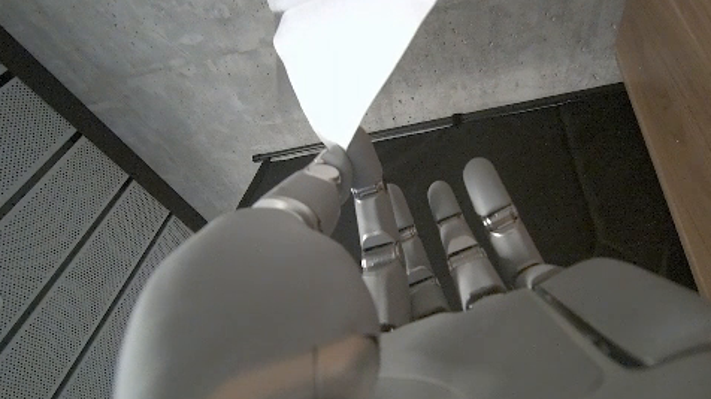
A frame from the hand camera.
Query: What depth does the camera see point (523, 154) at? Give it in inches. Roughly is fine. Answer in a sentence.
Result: The camera sees point (523, 154) at a depth of 26 in.
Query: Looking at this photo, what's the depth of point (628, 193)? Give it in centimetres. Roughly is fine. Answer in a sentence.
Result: The depth of point (628, 193) is 51 cm.
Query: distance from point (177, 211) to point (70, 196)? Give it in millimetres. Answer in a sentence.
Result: The direct distance between point (177, 211) and point (70, 196) works out to 355 mm.
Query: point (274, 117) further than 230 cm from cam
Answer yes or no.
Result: No
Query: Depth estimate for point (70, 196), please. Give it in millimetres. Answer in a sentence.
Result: Relative to the camera, point (70, 196) sits at a depth of 1163 mm.
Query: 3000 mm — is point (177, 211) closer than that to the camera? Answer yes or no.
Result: Yes
